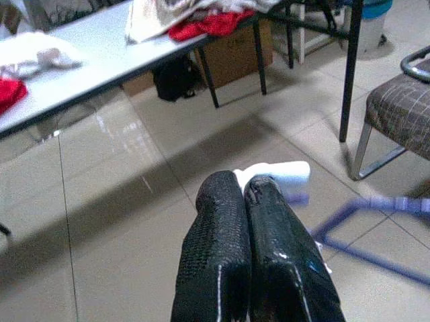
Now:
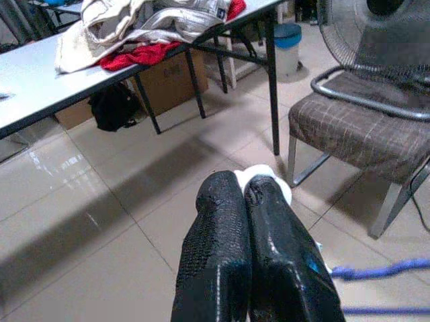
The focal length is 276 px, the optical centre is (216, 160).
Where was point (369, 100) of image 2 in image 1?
out of view
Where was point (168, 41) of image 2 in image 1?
[241, 10]
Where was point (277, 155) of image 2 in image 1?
[342, 142]
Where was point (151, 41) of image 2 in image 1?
[223, 10]
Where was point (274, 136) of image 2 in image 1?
[343, 121]
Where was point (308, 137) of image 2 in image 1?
[387, 127]
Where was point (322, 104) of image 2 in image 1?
[414, 90]
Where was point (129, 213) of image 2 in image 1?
[181, 185]
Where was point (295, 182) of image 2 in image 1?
[361, 174]
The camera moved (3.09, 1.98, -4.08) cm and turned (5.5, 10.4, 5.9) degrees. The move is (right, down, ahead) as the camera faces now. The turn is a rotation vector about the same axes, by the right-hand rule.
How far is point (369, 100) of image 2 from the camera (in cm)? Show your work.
In image 1: out of view, so can't triangulate
Estimated depth ≈ 85.7 cm
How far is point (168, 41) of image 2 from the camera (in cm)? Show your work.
In image 1: (241, 10)
Lens distortion: small
Corrected for the turn = (241, 10) rotated by (-5.5, -10.4, -5.9) degrees = (177, 43)
Shift in x = 177 - 168 = 9 px, too small to triangulate
Estimated depth ≈ 71.3 cm
